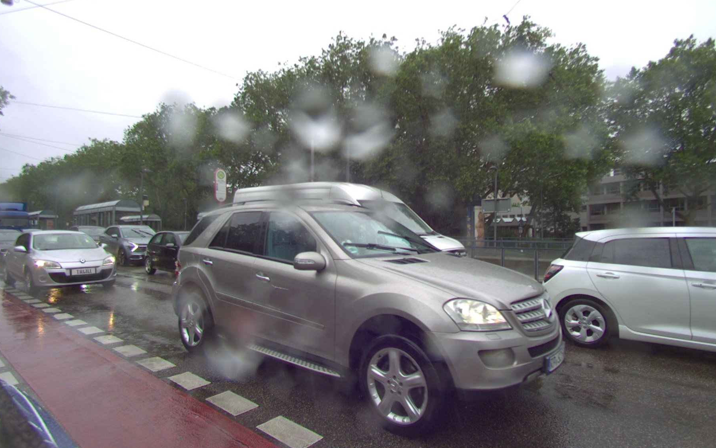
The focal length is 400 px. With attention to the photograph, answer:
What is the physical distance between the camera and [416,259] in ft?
11.5

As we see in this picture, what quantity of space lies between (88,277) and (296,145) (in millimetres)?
40648

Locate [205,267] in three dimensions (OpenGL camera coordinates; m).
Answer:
(-1.75, -0.48, -4.52)

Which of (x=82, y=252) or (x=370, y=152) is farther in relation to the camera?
(x=370, y=152)

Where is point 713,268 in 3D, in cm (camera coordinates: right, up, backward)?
(381, -47, -433)

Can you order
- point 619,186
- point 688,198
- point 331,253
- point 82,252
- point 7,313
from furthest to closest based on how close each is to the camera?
point 619,186, point 688,198, point 82,252, point 7,313, point 331,253

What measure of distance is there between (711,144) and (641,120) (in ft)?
20.2

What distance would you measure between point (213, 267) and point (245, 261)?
1.91 feet

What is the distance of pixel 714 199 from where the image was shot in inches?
1984

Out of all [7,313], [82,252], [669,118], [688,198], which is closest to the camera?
[7,313]

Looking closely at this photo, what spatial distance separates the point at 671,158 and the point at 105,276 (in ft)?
196

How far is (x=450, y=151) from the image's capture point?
3353cm

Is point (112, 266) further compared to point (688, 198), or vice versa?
point (688, 198)

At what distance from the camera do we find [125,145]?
69.1 metres

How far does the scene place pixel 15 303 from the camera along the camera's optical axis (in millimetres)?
7888

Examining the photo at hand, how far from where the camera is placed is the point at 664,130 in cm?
3966

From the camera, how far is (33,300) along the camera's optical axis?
8.29 metres

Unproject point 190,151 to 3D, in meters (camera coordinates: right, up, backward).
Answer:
(-22.26, 9.36, -52.11)

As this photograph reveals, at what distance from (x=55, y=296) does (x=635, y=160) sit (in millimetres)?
49144

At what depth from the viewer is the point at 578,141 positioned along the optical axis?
28337mm

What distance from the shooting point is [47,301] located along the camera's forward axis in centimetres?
832

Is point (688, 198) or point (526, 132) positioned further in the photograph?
point (688, 198)

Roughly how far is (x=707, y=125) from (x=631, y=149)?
6.25m
